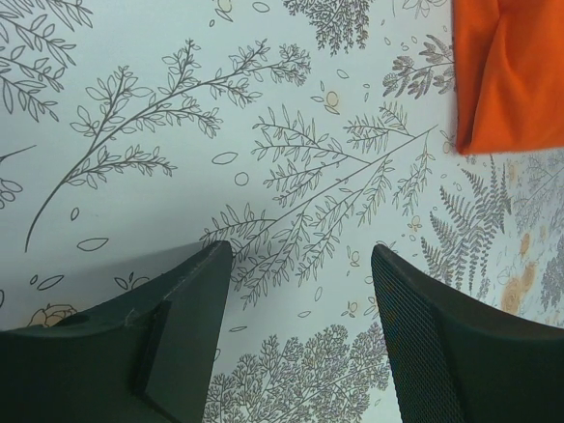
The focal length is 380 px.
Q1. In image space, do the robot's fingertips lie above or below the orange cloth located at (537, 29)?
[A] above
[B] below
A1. [B]

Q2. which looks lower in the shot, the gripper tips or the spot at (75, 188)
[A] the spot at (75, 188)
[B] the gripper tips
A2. [B]

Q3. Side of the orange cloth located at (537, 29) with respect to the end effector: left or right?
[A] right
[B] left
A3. [A]

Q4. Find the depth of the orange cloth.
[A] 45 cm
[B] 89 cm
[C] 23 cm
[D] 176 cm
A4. [C]

